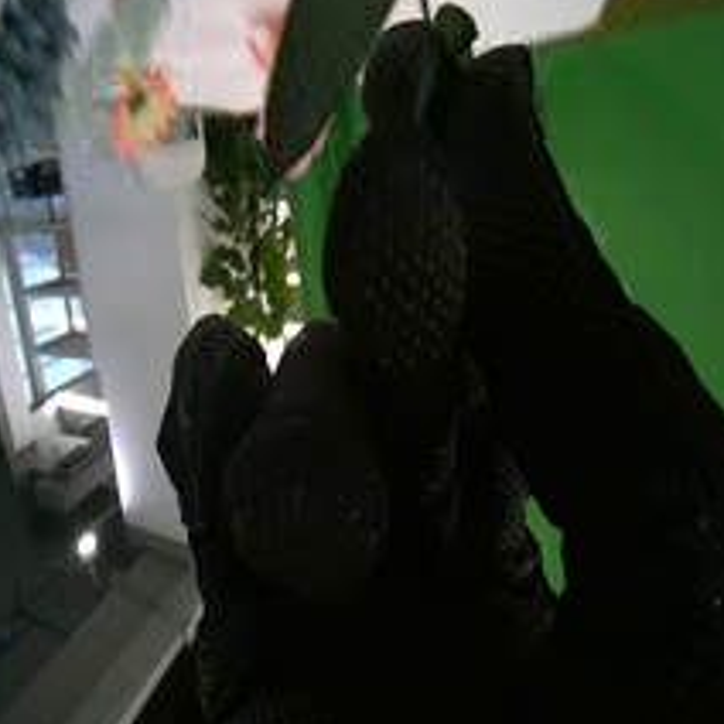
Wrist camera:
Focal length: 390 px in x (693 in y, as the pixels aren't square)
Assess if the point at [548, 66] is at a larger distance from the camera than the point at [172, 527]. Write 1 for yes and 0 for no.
0

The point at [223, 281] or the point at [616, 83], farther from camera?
point at [223, 281]

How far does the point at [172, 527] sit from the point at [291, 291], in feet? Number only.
5.2

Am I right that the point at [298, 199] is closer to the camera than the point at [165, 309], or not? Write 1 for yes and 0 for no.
1

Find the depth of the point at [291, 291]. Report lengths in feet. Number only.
10.3

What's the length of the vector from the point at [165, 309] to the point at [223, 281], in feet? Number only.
1.4

